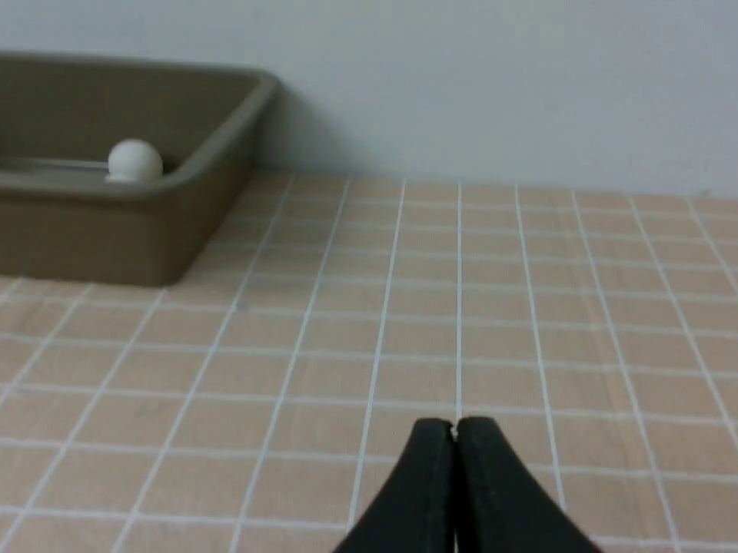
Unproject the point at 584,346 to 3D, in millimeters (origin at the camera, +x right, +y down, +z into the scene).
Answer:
(131, 42, 415)

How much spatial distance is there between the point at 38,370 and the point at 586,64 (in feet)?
1.42

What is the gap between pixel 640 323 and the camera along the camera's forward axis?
0.43 meters

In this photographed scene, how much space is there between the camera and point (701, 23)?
0.50m

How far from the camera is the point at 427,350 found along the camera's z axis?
0.41 m

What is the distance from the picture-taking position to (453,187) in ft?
1.98

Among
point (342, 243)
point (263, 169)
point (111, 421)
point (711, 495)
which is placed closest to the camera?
point (711, 495)

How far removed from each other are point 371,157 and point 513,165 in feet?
0.40

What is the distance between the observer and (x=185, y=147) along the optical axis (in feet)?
1.99

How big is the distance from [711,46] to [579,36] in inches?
3.91

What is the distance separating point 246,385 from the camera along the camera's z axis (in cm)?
39.0

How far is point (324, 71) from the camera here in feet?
1.88

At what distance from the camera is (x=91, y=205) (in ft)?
1.38

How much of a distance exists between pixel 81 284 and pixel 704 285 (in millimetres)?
421

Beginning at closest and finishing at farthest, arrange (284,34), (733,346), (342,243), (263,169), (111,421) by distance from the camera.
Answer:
(111,421) → (733,346) → (342,243) → (284,34) → (263,169)

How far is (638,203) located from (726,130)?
0.09 metres

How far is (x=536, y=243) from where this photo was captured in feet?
1.71

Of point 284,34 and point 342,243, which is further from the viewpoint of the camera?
point 284,34

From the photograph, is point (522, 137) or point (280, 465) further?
point (522, 137)

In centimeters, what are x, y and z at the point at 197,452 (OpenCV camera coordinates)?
(-8.3, 8.6, 34.9)

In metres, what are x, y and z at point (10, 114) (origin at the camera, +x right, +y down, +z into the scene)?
(-0.298, -0.136, 0.617)

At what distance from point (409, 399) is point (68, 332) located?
0.21 meters
